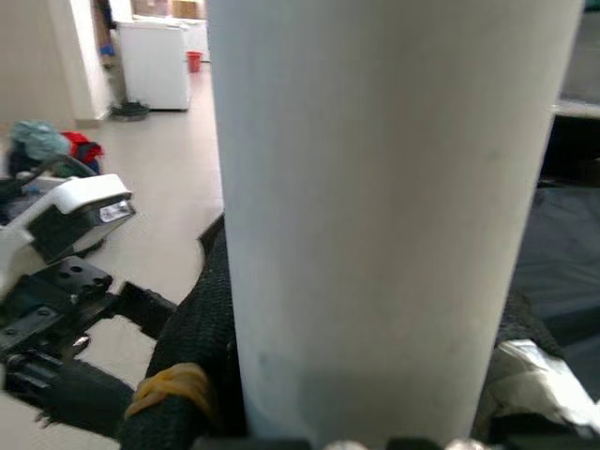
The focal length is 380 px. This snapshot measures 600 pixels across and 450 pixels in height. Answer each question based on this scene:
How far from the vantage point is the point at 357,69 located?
0.143ft

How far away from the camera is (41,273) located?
0.649ft

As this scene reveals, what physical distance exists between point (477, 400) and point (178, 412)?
0.050 meters

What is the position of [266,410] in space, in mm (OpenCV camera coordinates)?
(-6, 30, 61)

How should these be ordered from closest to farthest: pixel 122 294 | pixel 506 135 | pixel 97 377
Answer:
pixel 506 135
pixel 97 377
pixel 122 294

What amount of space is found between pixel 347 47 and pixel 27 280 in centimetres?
21.5

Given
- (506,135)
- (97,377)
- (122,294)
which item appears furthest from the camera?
(122,294)

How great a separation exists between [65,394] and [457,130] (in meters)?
0.198

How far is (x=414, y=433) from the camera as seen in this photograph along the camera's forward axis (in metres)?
0.059

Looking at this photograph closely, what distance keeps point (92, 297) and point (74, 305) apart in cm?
1.6

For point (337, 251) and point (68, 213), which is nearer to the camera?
point (337, 251)

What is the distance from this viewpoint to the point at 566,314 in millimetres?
287

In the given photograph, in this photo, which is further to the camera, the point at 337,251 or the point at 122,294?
the point at 122,294

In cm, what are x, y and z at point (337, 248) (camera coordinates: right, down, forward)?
(0.5, 0.4, 5.3)

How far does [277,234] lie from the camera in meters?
0.056

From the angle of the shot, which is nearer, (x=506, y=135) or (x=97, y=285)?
(x=506, y=135)

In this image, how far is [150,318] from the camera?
0.803ft

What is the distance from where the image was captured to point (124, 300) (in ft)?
0.801

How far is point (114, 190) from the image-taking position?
204 millimetres

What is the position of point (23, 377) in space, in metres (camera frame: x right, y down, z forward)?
(-0.126, 0.070, 0.169)

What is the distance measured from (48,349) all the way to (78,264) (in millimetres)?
53

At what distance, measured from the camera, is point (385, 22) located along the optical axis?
41 mm
